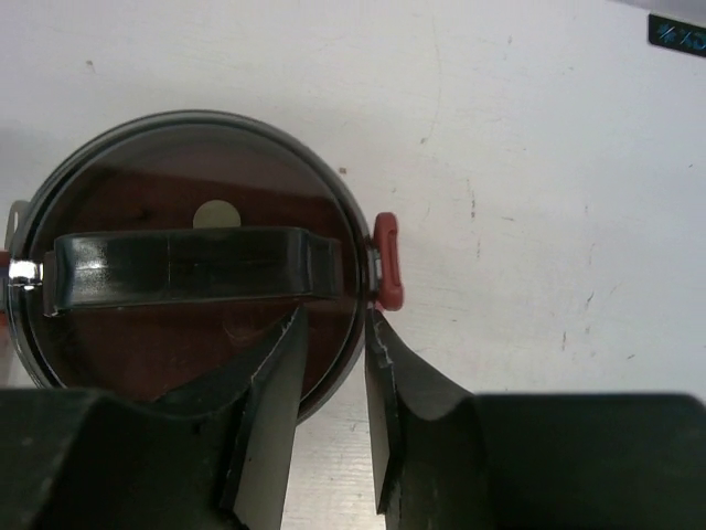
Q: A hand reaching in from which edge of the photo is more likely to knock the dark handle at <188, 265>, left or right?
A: left
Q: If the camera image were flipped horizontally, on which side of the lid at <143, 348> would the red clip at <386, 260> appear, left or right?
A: left
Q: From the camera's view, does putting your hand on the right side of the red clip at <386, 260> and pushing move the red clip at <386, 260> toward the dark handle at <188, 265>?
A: yes
